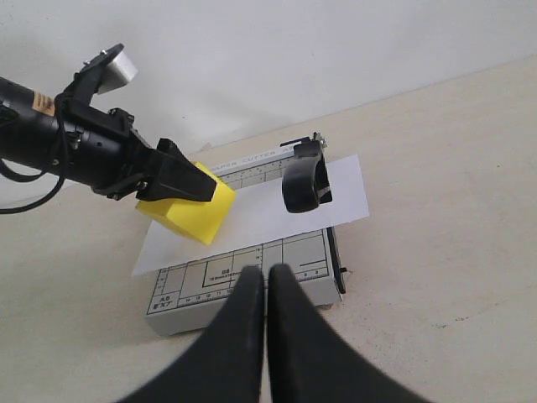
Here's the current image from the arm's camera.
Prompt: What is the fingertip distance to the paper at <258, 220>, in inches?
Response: The fingertips are 12.4 in from the paper at <258, 220>.

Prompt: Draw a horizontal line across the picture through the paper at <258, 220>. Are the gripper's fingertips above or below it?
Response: In the picture, the gripper's fingertips are below the paper at <258, 220>.

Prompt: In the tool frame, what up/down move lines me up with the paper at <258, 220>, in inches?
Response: The up/down move of the end effector in its own frame that lines it up with the paper at <258, 220> is 4.6 in down.

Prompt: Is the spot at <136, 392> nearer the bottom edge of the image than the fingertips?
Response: Yes.

